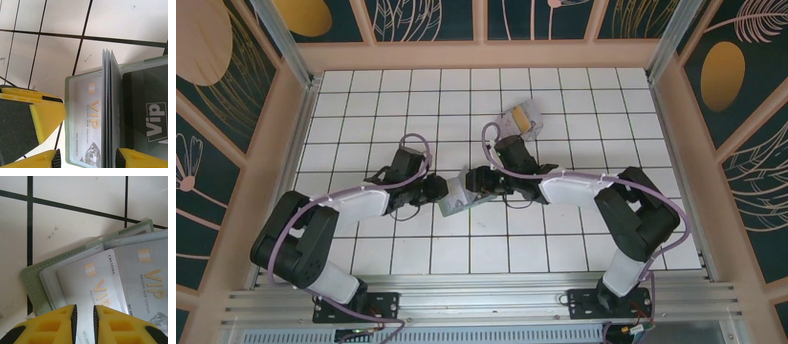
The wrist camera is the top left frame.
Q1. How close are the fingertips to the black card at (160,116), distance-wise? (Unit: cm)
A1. 6.6 cm

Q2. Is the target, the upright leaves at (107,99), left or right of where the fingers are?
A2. right

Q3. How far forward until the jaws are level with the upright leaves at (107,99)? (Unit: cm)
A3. 1.5 cm

